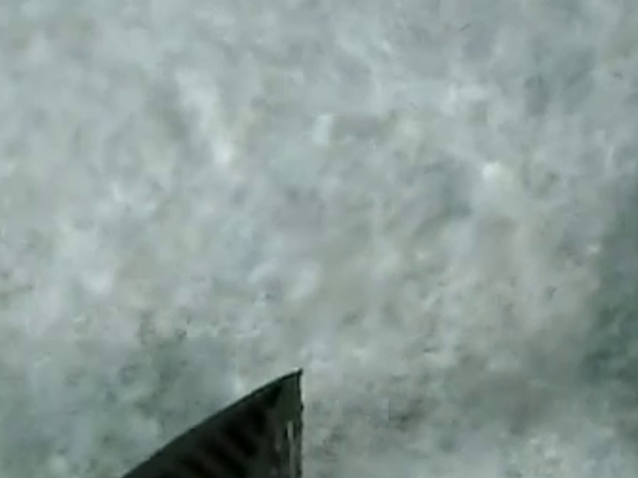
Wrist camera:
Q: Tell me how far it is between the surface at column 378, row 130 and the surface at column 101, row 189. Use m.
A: About 0.043 metres
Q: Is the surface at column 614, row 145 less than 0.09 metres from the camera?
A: No
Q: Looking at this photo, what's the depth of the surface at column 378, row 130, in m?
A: About 0.127 metres
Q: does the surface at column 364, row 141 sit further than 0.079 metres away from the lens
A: Yes
